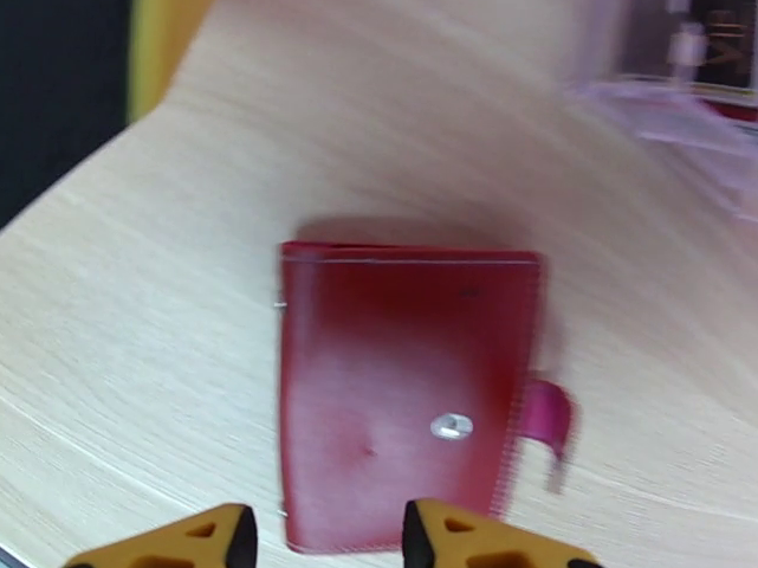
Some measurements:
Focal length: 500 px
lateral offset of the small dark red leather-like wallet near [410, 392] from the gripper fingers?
Right 2.3cm
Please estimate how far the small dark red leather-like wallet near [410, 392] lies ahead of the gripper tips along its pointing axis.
About 5.1cm
